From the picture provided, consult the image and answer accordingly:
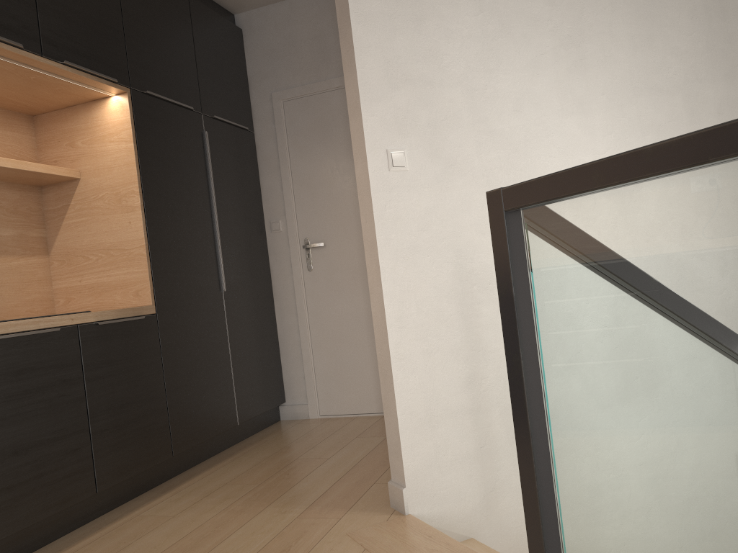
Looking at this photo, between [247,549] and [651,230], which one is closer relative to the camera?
[651,230]

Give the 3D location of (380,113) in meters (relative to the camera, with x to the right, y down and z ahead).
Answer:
(0.04, -0.59, 2.31)

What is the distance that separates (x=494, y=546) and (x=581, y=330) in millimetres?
1545

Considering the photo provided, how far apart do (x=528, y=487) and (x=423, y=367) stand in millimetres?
1012

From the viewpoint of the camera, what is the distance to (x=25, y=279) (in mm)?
3094

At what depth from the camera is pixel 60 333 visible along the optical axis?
2.51 metres

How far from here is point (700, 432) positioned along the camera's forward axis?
3.22 ft

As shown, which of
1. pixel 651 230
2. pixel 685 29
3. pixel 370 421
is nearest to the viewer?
pixel 651 230

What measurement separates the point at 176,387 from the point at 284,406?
1160 millimetres

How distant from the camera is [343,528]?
7.25 feet

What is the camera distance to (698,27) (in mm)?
3098

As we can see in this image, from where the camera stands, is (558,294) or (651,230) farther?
(558,294)

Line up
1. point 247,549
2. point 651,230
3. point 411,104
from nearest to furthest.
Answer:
1. point 651,230
2. point 247,549
3. point 411,104

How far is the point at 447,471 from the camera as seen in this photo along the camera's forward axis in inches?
92.5

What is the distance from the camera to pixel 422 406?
2.32 m

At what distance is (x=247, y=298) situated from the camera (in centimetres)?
388

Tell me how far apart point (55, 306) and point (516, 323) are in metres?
2.70

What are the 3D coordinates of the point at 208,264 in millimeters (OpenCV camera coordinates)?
(-886, -66, 3531)

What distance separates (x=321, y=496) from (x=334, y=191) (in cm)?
204

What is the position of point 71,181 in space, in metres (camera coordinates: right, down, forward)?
(-1.48, -0.48, 3.18)

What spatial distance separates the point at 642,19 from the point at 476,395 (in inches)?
75.1

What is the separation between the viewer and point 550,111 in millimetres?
2664
